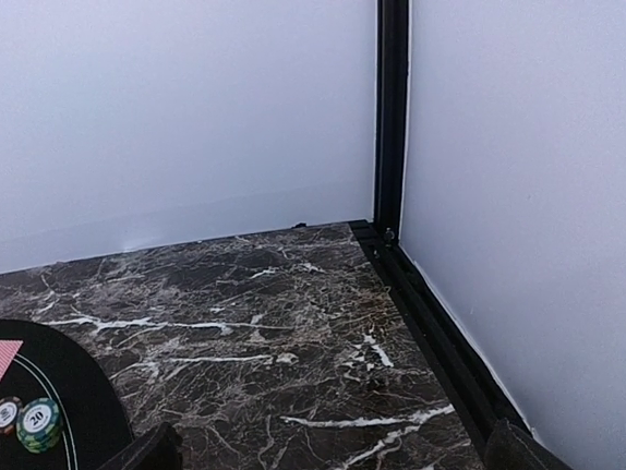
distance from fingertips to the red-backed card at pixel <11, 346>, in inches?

Around 14.5 in to the red-backed card at pixel <11, 346>.

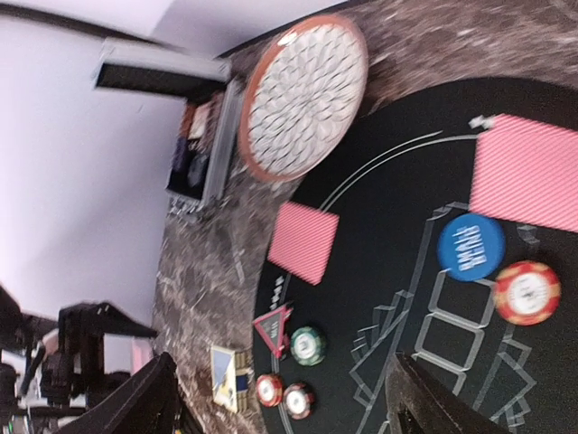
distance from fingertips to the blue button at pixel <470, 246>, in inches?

Around 6.8 in to the blue button at pixel <470, 246>.

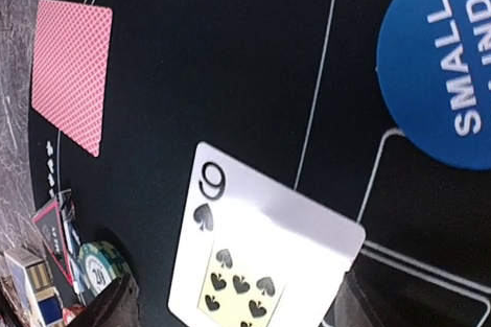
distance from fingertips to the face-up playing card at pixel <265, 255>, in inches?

Around 0.8 in to the face-up playing card at pixel <265, 255>.

